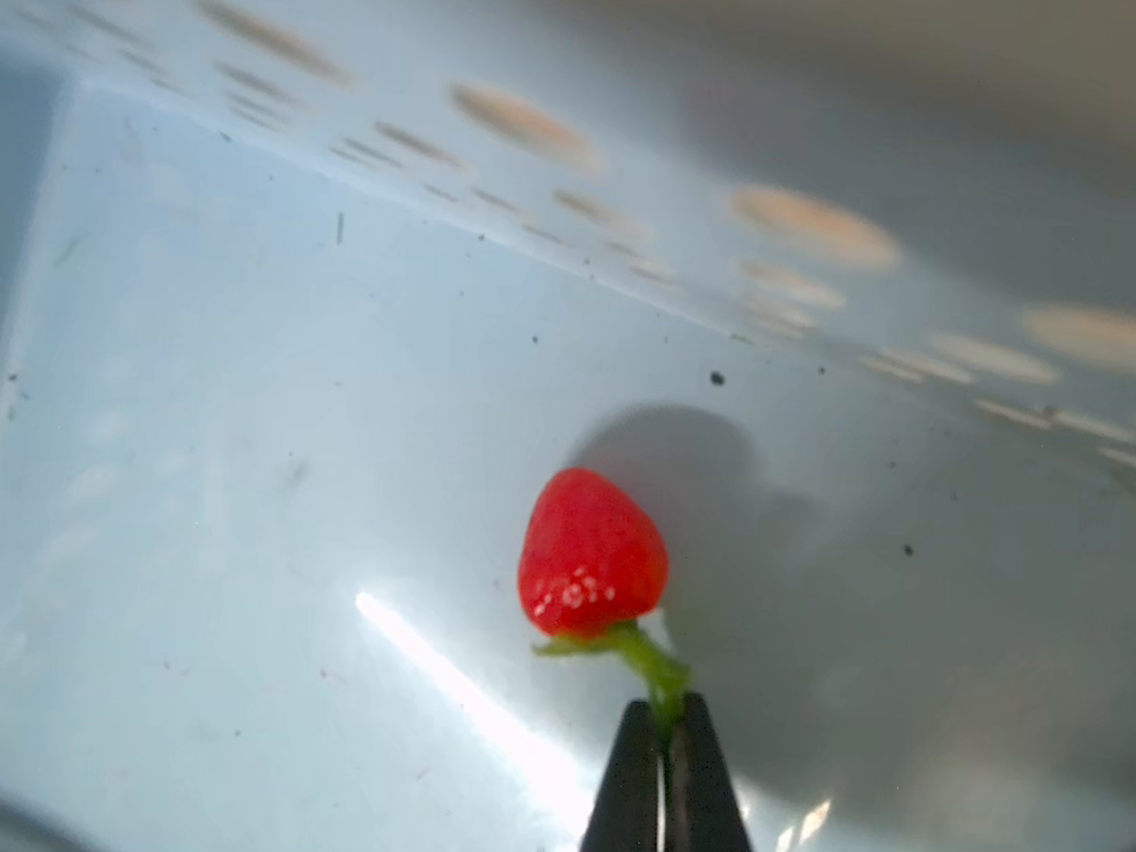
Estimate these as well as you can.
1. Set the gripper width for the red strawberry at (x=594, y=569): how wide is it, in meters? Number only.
0.022
